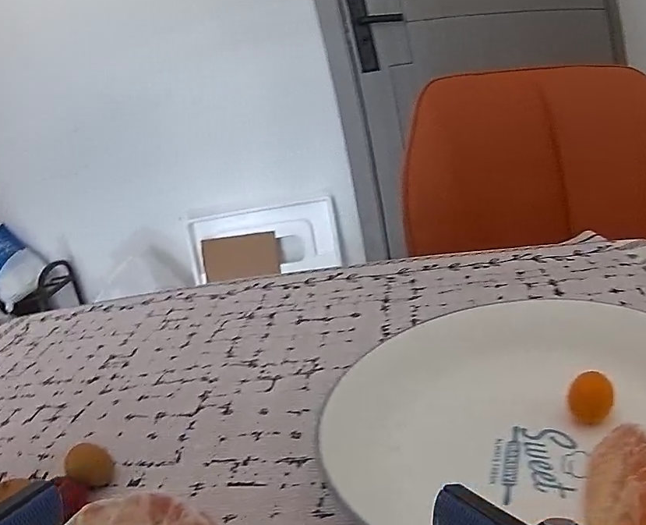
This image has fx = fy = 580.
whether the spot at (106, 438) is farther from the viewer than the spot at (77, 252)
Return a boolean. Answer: false
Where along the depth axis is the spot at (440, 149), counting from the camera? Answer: Its depth is about 728mm.
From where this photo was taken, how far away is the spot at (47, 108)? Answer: Its depth is about 1773mm.
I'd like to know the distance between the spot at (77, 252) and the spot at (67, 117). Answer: Close to 484mm.
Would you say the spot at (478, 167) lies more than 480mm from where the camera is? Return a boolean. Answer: true
